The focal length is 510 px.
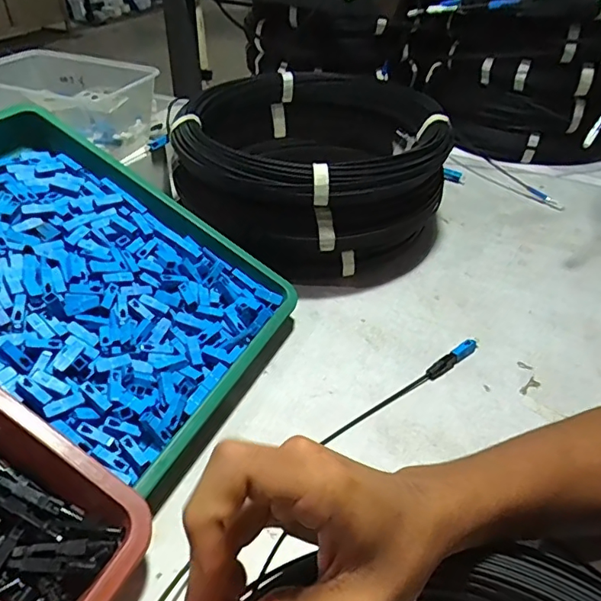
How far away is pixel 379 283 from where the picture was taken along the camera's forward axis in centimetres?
52.7

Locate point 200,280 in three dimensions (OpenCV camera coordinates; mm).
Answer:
(-89, -18, 450)

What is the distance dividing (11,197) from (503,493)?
43.3cm

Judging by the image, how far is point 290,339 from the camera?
45.9cm

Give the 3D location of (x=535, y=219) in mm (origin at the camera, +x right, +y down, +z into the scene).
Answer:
(288, -100, 623)

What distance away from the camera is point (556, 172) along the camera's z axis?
0.721 metres

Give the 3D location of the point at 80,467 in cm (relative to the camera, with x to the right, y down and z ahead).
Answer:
(-12.7, 9.7, 29.4)

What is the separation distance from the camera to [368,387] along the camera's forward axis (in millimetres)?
417

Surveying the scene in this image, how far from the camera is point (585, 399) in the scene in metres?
0.405

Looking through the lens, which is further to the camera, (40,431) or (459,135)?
(459,135)

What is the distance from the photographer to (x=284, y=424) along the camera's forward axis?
39.1 centimetres

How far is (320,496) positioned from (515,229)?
50.1 centimetres

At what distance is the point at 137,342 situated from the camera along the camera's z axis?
1.284 feet

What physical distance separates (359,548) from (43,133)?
454mm

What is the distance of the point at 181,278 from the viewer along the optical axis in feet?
1.442

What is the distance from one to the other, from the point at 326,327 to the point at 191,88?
2.014ft

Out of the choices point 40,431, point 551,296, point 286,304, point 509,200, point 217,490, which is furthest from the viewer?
point 509,200

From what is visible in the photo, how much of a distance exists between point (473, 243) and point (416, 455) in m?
0.295

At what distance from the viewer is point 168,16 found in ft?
2.664

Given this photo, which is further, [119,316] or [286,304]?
[286,304]

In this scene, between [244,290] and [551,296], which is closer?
[244,290]

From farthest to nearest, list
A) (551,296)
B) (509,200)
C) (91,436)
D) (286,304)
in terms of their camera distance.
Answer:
(509,200), (551,296), (286,304), (91,436)

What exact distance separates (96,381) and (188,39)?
26.99 inches
